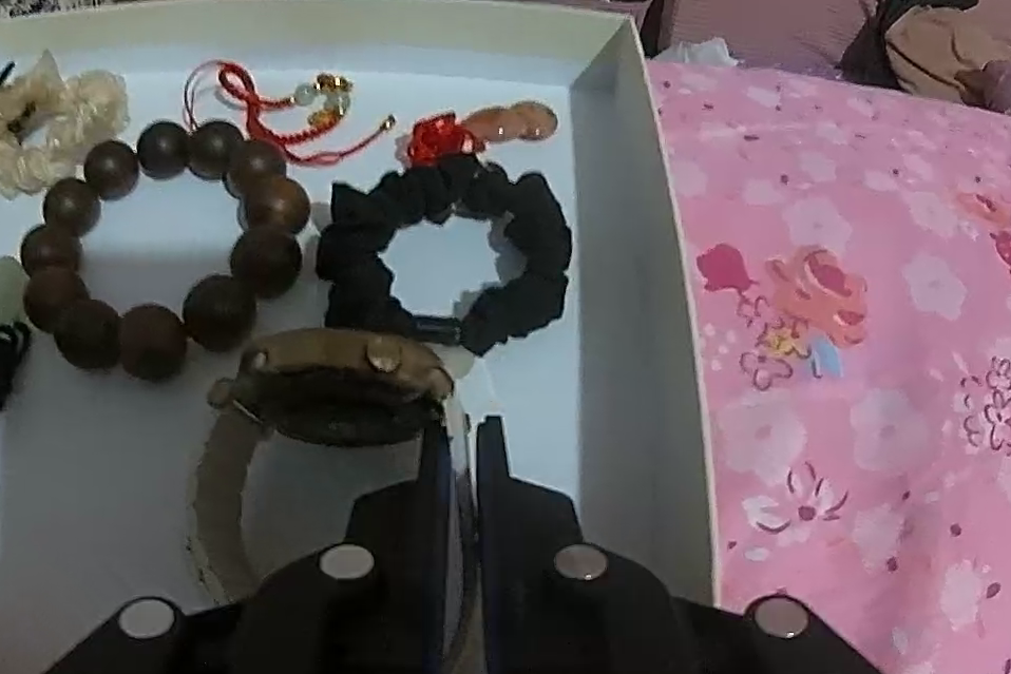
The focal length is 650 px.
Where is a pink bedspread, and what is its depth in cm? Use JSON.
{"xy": [992, 423], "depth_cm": 13.6}
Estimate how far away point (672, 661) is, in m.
0.059
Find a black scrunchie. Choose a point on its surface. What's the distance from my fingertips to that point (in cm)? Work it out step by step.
Where the fingertips would meet: pixel (462, 445), depth ≈ 12.9 cm
Black scrunchie: pixel (464, 186), depth ≈ 17.6 cm
Forward = object depth − fingertip depth = 17.6 − 12.9 = 4.7 cm
Right of the fingertips ≈ 0.1 cm
Down from the fingertips ≈ -5.8 cm
Straight-line distance = √(forward² + right² + down²) = √(4.7² + 0.1² + (-5.8)²) = 7.5 cm
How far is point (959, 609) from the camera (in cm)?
10.6
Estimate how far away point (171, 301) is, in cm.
17.1
